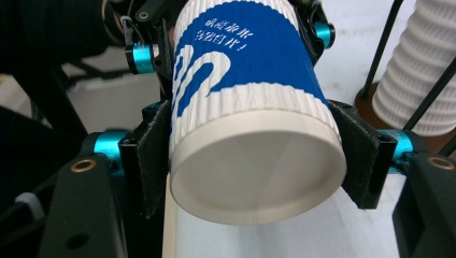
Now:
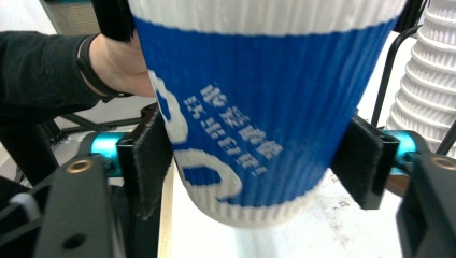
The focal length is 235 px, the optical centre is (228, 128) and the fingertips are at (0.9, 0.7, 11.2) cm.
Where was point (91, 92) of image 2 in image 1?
[106, 36]
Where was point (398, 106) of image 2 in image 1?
[395, 61]
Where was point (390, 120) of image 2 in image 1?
[387, 74]
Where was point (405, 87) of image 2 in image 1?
[405, 41]
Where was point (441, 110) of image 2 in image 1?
[431, 64]
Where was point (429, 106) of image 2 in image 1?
[422, 60]
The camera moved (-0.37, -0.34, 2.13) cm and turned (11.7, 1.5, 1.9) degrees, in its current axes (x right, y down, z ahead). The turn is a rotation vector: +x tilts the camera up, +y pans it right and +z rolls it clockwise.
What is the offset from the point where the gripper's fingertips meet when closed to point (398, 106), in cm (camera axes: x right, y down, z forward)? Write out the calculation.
Match in image 1: (395, 61)
Lens distortion: small
Without the rotation = (395, 61) rotated by (-11.7, -1.5, -1.9) degrees = (379, 106)
Disparity in x = 379 − 398 = -19 px
Pixels from centre = 379 − 228 = 151 px
Depth = (focal length × move right − pixels from centre × move ahead) / disparity = (235 × (-0.37) − 151 × 2.13) / (-19) = (-86.95 − 321.63) / (-19) = -408.58 / (-19) = 21.5 cm
Right of the camera ≈ 15.8 cm
Down from the camera ≈ -2.0 cm
Offset = (right, down, depth) − fingertips = (15.8, -2.0, 21.5) − (0.9, 0.7, 11.2) = (14.9, -2.7, 10.3) cm
Would closing now pinch that exact spot? no
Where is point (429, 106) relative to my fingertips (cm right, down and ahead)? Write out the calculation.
Match in image 1: (422, 60)
Lens distortion: small
Without the rotation = (422, 60) rotated by (-11.7, -1.5, -1.9) degrees = (403, 105)
Disparity in x = 403 − 429 = -26 px
Pixels from centre = 403 − 228 = 175 px
Depth = (focal length × move right − pixels from centre × move ahead) / disparity = (235 × (-0.37) − 175 × 2.13) / (-26) = (-86.95 − 372.75) / (-26) = -459.7 / (-26) = 17.7 cm
Right of the camera ≈ 15.4 cm
Down from the camera ≈ -1.7 cm
Offset = (right, down, depth) − fingertips = (15.4, -1.7, 17.7) − (0.9, 0.7, 11.2) = (14.5, -2.4, 6.5) cm
Would closing now pinch that exact spot? no
